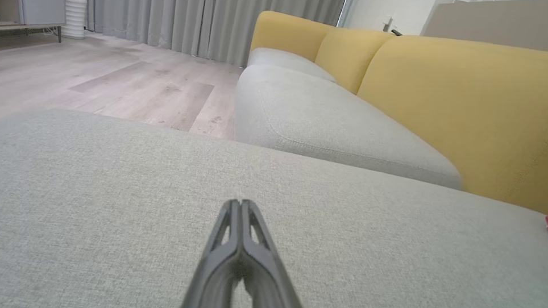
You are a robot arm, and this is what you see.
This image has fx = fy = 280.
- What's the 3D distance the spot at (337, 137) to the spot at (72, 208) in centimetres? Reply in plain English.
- In the real scene, the spot at (337, 137) and the spot at (72, 208) are separated by 58.7 cm, point to point.
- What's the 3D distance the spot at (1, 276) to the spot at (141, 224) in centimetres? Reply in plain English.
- In the real scene, the spot at (1, 276) and the spot at (141, 224) are separated by 9.3 cm, point to point.
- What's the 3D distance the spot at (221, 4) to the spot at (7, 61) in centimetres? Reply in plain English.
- In the real scene, the spot at (221, 4) and the spot at (7, 61) are separated by 231.8 cm, point to point.
